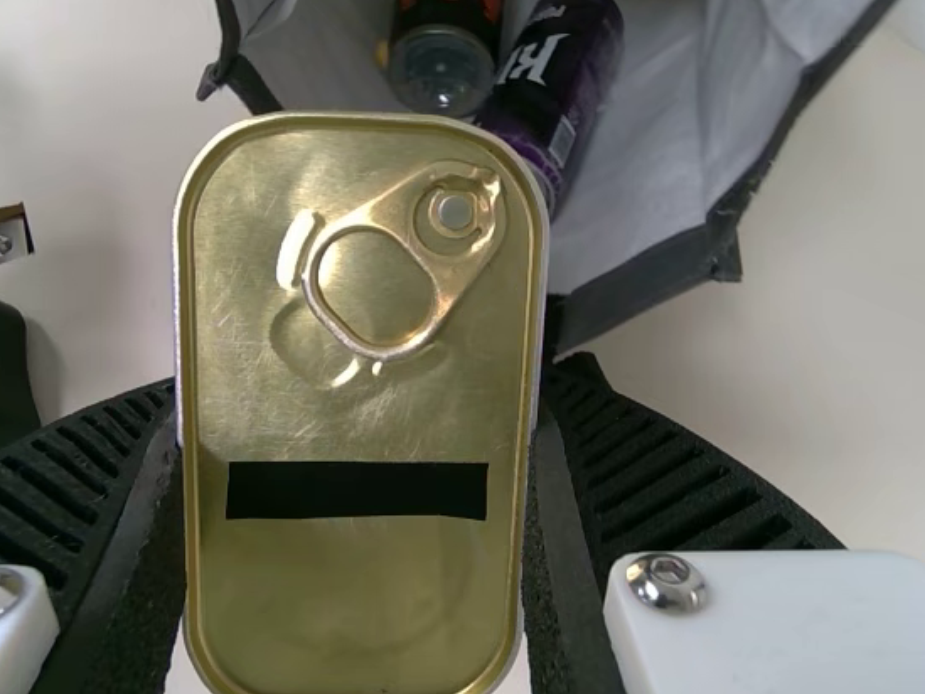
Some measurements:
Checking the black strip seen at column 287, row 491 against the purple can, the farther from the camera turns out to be the purple can.
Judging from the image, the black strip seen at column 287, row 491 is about 39 mm long.
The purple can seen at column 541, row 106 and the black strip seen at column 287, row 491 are 268 mm apart.
